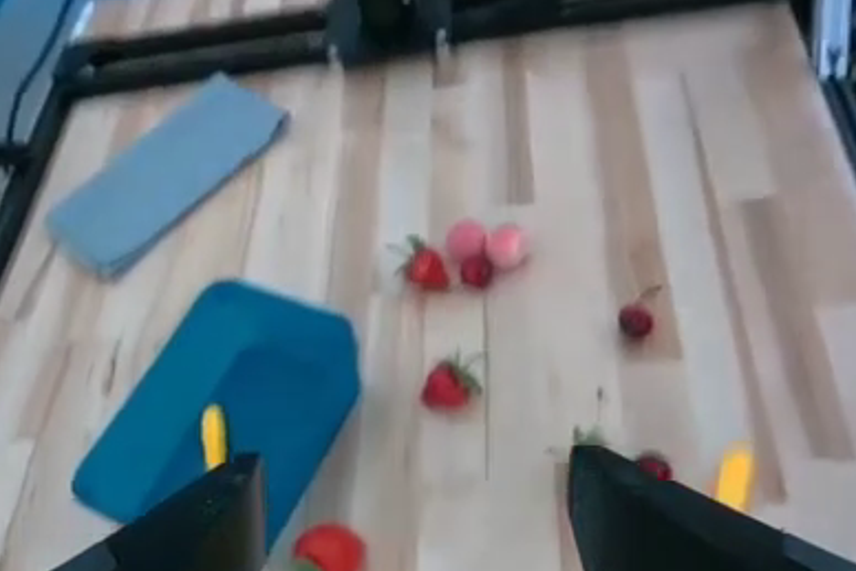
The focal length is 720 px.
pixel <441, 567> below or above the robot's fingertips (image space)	below
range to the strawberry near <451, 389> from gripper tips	37.9 cm
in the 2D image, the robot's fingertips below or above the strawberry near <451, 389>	below
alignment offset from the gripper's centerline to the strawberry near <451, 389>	right by 5.9 cm and down by 13.1 cm
